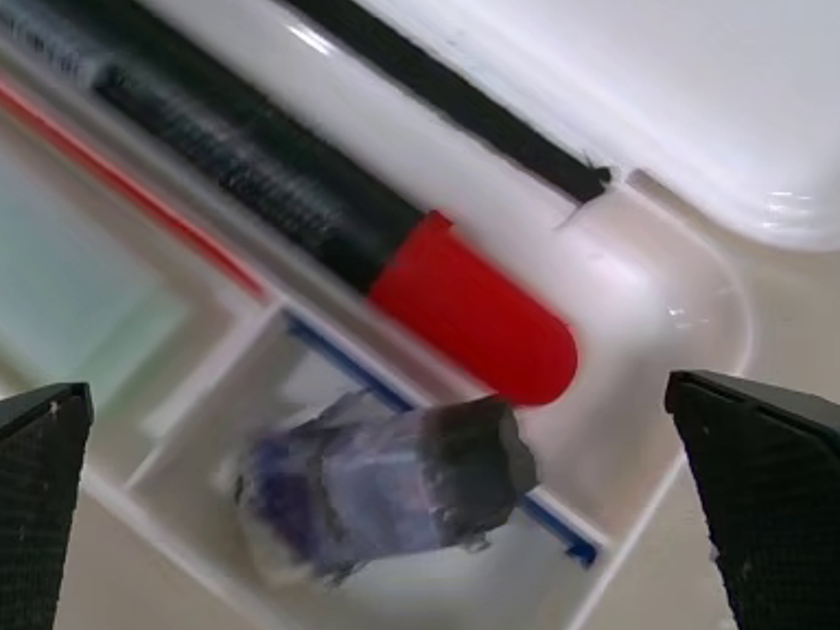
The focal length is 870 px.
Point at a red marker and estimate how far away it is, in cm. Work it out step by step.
Location: (399, 254)
Edges: (225, 192), (282, 112)
Span in pixels = √((282 - 225)² + (192 - 112)²) = 98 px
Physical span ≈ 1.7 cm
Distance from the camera = focal length × physical span / span in pixels = 870 × 1.7 / 98 = 15.1 cm
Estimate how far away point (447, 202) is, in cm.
15.3
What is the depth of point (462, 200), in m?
0.15
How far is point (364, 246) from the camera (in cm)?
14.4
